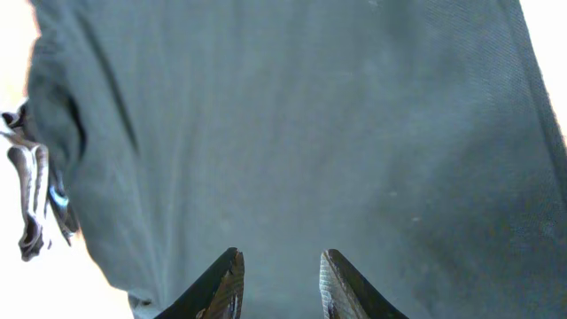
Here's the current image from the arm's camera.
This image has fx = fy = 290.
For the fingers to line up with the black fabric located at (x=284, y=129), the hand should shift 2 millimeters to the right.
